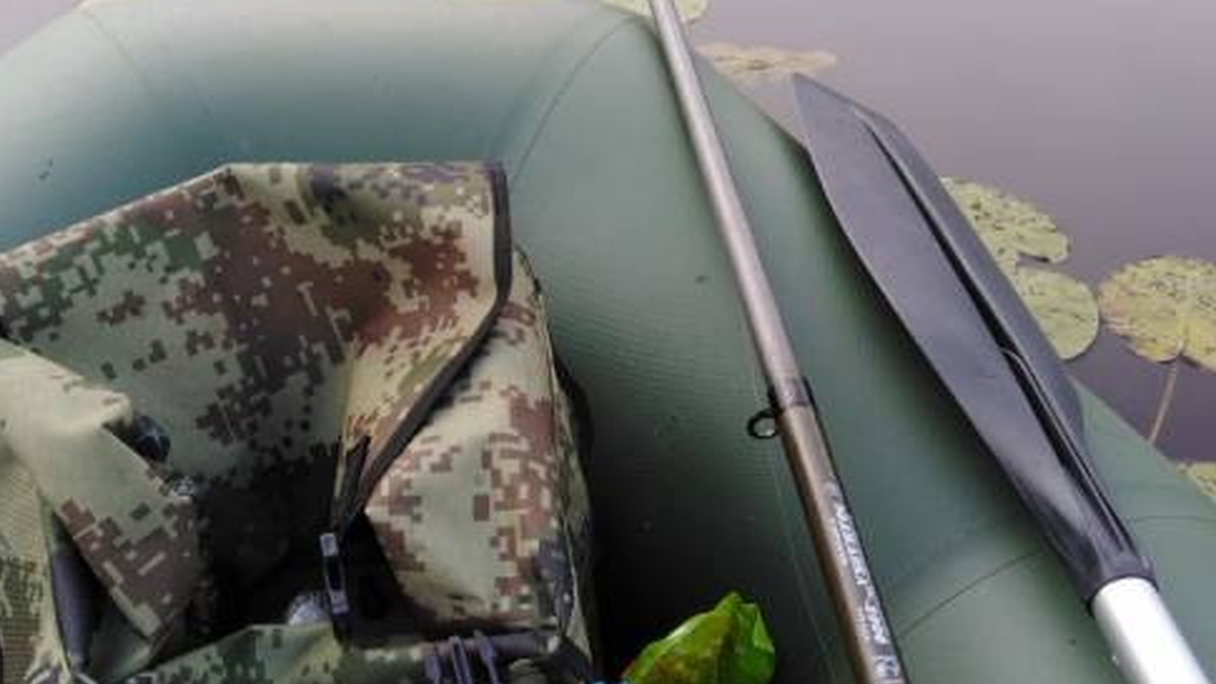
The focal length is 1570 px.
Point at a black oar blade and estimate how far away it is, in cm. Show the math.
Location: (966, 326)
Opposite edges: (811, 81), (1121, 577)
Span in the image = sqrt((1121 - 811)**2 + (577 - 81)**2) = 585 px
True span ~ 40.2 cm
Depth = focal length * true span / span in the image = 1570 * 40.2 / 585 = 107.9 cm
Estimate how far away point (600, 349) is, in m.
1.102
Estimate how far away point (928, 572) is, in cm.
95.5
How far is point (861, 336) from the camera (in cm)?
106.5
